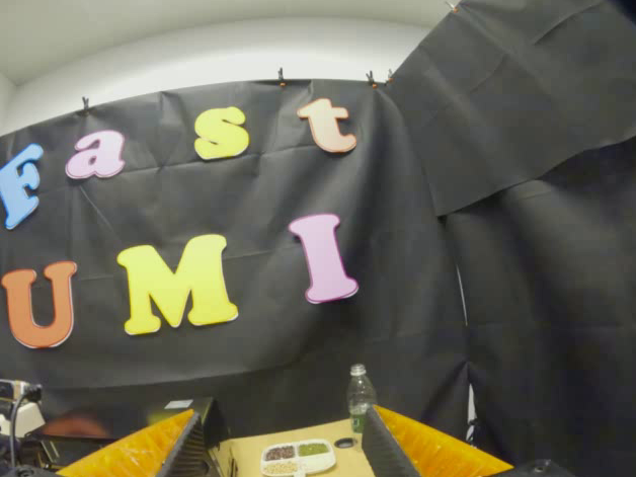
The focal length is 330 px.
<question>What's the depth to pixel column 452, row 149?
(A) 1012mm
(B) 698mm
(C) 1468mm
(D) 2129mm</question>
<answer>A</answer>
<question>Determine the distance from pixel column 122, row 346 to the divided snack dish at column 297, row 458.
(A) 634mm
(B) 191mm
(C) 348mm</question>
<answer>A</answer>
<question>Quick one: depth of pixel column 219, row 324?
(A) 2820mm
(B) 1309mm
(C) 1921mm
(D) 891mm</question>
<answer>D</answer>
